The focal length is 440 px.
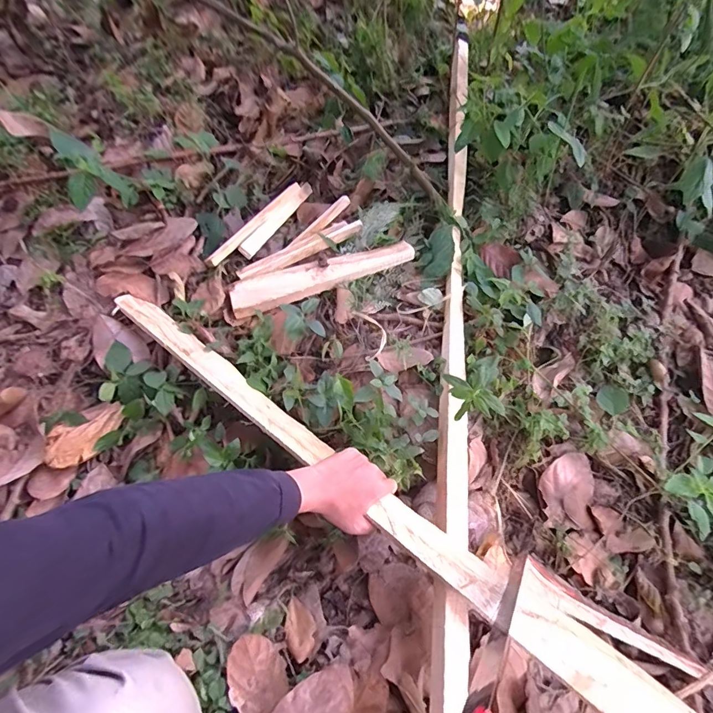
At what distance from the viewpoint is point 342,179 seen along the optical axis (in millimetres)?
973

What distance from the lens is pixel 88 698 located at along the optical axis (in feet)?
0.816

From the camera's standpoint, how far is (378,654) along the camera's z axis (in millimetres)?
577

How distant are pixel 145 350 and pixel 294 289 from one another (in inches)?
10.90

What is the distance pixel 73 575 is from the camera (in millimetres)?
282

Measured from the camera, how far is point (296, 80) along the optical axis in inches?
44.42

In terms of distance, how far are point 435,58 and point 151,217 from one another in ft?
2.998

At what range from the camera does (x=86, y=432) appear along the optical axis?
66.8 cm

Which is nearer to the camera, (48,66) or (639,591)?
(639,591)

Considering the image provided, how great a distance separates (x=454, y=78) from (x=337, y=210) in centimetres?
49.5

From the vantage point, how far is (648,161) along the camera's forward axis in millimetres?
1099

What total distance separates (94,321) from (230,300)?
0.762ft

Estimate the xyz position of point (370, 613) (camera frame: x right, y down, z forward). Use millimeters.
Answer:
(19, 354, 607)

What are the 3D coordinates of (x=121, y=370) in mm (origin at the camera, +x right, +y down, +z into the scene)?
(-384, 23, 721)

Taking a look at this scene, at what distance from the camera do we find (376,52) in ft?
3.694

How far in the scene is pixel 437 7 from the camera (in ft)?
4.189

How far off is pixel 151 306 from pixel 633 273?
96.3 centimetres

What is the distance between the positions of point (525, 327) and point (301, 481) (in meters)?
0.472

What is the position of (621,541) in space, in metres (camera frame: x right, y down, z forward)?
(0.397, 0.276, 0.659)

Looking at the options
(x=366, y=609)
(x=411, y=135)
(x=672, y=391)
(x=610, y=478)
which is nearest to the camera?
(x=366, y=609)

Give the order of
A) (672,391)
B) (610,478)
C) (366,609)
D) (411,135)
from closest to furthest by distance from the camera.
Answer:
1. (366,609)
2. (610,478)
3. (672,391)
4. (411,135)
